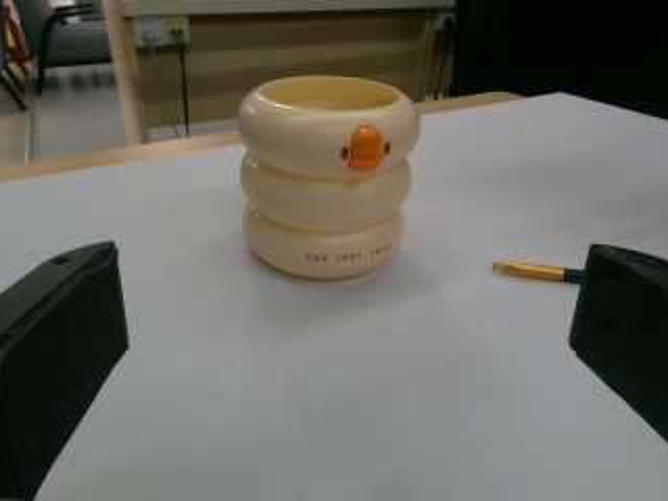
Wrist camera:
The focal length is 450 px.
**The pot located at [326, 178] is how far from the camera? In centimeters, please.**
23.3

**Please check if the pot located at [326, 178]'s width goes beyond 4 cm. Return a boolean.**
True

